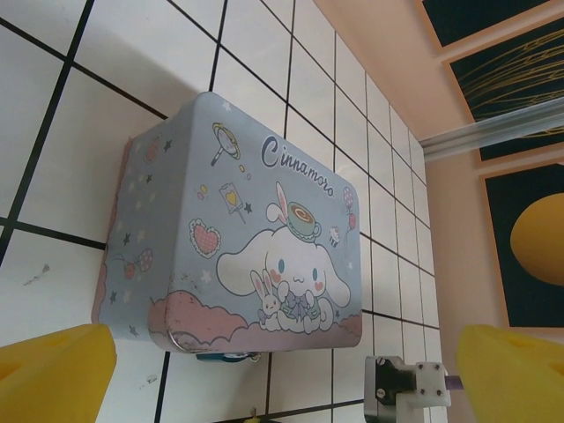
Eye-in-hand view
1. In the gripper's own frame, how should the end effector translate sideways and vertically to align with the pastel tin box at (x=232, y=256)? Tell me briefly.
You'd move 2.6 centimetres to the left and 2.4 centimetres down.
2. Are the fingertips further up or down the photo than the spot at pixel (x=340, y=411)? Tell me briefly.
In the photo, the fingertips appear further up.
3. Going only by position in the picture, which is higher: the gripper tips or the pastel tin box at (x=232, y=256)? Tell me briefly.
The pastel tin box at (x=232, y=256) is higher in the picture.
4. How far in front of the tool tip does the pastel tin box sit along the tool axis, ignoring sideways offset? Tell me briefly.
Estimated 7.7 centimetres.
